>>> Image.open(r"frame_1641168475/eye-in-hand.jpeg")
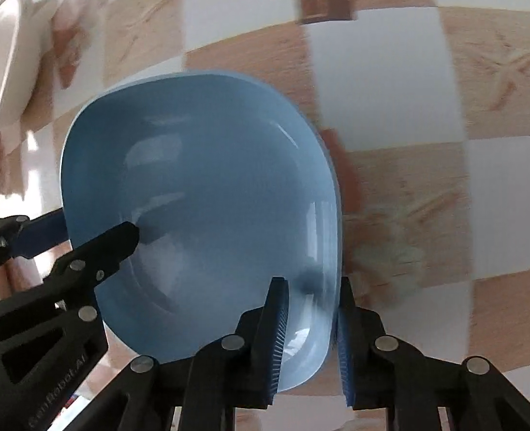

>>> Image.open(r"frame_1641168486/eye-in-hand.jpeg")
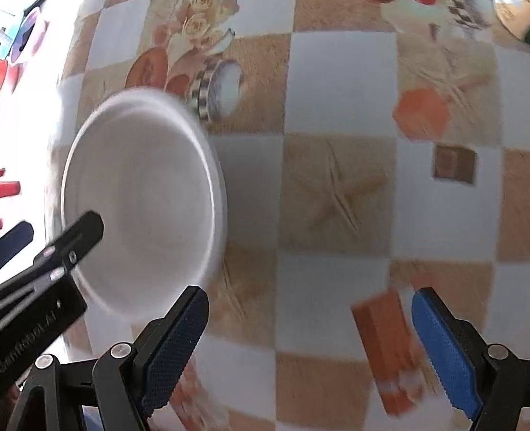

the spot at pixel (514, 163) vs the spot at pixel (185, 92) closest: the spot at pixel (514, 163)
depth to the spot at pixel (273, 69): 161 millimeters
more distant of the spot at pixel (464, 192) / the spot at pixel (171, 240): the spot at pixel (171, 240)
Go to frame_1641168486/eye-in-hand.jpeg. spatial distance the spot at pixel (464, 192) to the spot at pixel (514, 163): 37 millimeters
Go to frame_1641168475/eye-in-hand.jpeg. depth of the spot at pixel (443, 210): 135 millimeters
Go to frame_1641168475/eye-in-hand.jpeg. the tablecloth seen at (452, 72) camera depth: 120 millimeters
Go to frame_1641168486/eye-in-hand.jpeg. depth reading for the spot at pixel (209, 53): 175 millimeters
